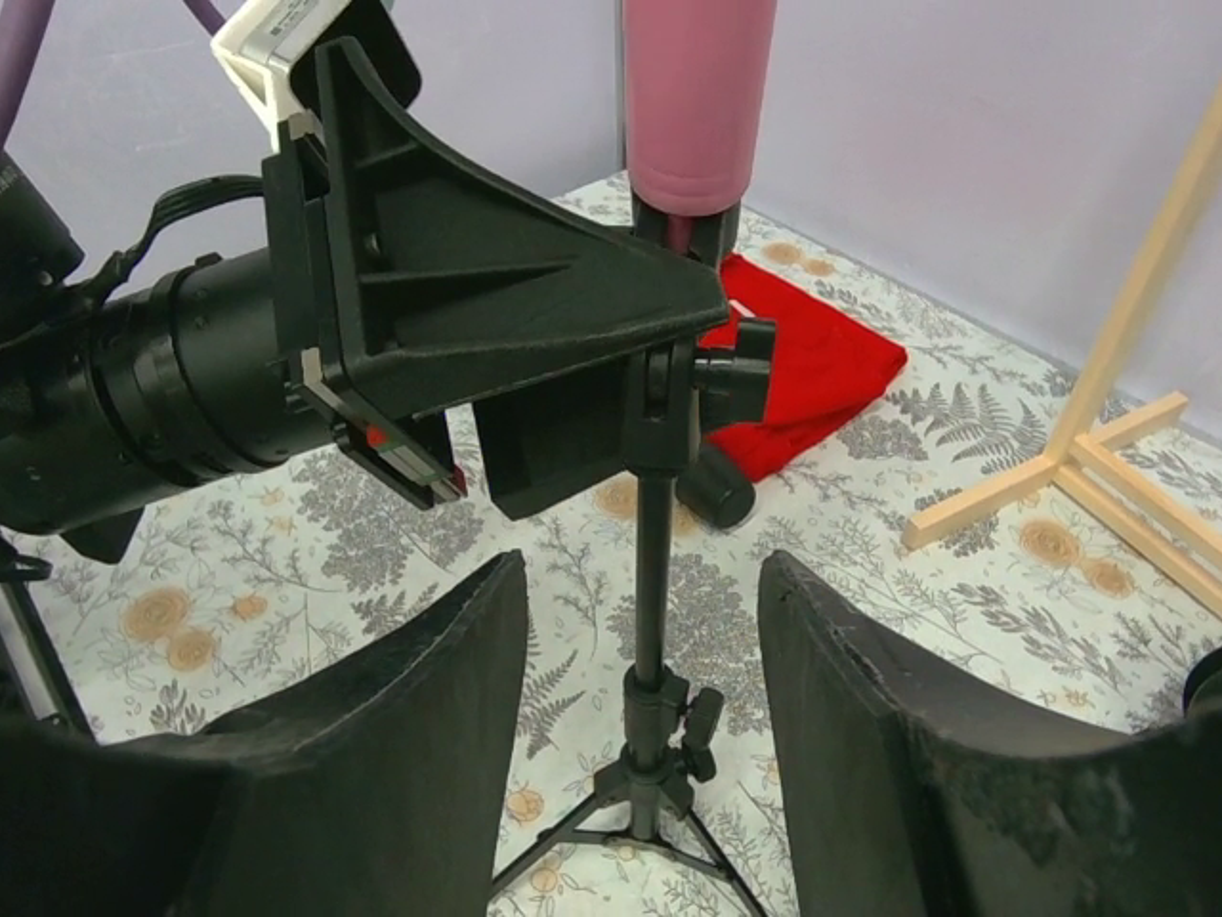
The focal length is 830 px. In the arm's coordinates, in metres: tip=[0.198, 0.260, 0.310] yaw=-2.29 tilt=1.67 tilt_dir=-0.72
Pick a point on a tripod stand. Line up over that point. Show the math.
Tripod stand: at (686, 383)
Where the gripper would land: below the image
Offset right in the image ≈ 0.010 m
Offset up in the image ≈ 0.054 m
Image right, in the arm's axes = (cos(yaw), sin(yaw)) = (cos(-2.29), sin(-2.29)) = (-0.659, -0.752)
Image up, in the arm's axes = (-sin(yaw), cos(yaw)) = (0.752, -0.659)
Move = offset right · image right + offset up · image up = 0.010 · (-0.659, -0.752) + 0.054 · (0.752, -0.659) = (0.034, -0.043) m
New position = tip + move = (0.198, 0.260) + (0.034, -0.043) = (0.232, 0.217) m
Length of the move = √(0.034² + (-0.043)²) = 0.055 m
Lined up before the move (within 0.02 m)? 0.055 ≥ 0.02, so no
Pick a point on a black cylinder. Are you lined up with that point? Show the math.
Black cylinder: at (168, 411)
Where the gripper would land: below the image
Offset right in the image ≈ -0.119 m
Offset up in the image ≈ 0.063 m
Image right, in the arm's axes = (cos(yaw), sin(yaw)) = (cos(-2.29), sin(-2.29)) = (-0.659, -0.752)
Image up, in the arm's axes = (-sin(yaw), cos(yaw)) = (0.752, -0.659)
Move = offset right · image right + offset up · image up = -0.119 · (-0.659, -0.752) + 0.063 · (0.752, -0.659) = (0.126, 0.048) m
New position = tip + move = (0.198, 0.260) + (0.126, 0.048) = (0.324, 0.308) m
Length of the move = √(0.126² + 0.048²) = 0.135 m
Lined up (within 0.02 m)? 0.135 ≥ 0.02, so no
